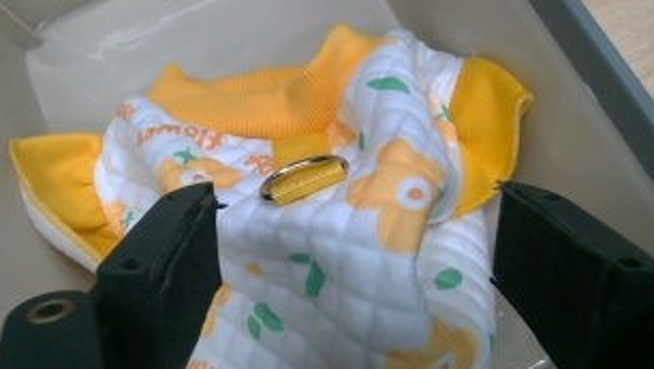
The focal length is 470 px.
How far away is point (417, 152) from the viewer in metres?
0.116

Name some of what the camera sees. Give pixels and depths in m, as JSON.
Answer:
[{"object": "quilted flower garment", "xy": [338, 284], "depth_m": 0.110}, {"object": "grey bin", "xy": [603, 92], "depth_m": 0.131}]

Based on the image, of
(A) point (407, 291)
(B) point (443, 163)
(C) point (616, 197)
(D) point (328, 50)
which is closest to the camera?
(A) point (407, 291)

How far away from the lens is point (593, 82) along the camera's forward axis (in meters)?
0.132

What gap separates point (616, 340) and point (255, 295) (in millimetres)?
97

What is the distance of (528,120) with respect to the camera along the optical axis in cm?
16.5

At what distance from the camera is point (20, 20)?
20.8 centimetres

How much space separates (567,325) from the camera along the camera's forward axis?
7.8 centimetres

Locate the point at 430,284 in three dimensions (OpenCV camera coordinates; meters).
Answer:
(0.029, 0.028, 0.132)

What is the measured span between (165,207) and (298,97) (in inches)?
3.74

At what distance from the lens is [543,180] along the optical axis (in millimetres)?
171

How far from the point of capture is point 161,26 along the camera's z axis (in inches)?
8.93

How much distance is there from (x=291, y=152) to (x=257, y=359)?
69mm

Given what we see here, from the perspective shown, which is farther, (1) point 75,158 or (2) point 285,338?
(1) point 75,158

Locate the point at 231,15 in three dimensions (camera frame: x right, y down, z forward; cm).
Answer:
(-4.7, -8.4, 22.9)

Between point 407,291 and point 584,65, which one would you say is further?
point 584,65

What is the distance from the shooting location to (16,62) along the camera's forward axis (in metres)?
0.209

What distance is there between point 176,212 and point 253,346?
73 mm
